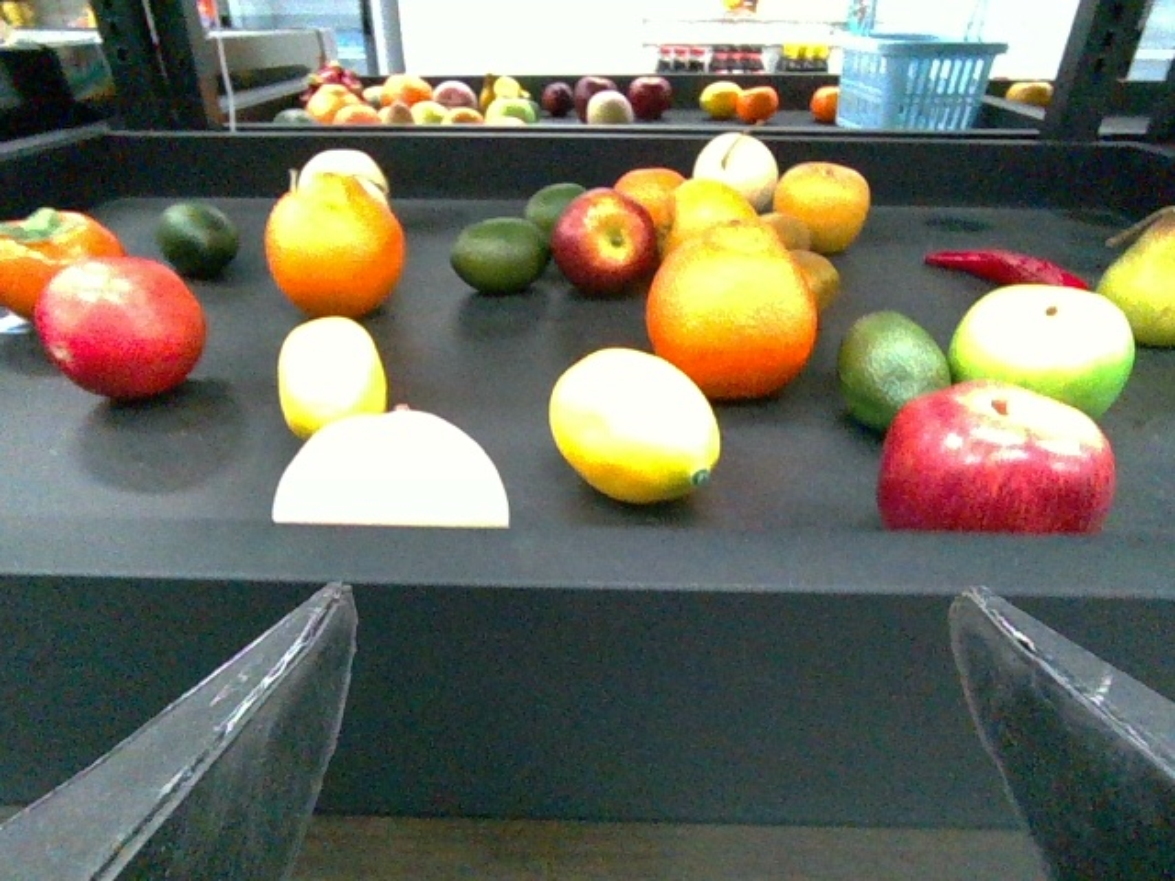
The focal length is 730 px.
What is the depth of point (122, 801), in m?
0.061
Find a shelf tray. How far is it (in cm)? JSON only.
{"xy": [551, 296], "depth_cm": 58.2}
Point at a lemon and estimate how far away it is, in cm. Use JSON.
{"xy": [634, 423], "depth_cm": 30.8}
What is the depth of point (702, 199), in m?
0.568
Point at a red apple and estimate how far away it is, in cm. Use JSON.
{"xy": [994, 461], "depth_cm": 25.3}
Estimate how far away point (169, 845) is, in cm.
6.3
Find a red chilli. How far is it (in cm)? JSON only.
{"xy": [1001, 270], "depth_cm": 59.6}
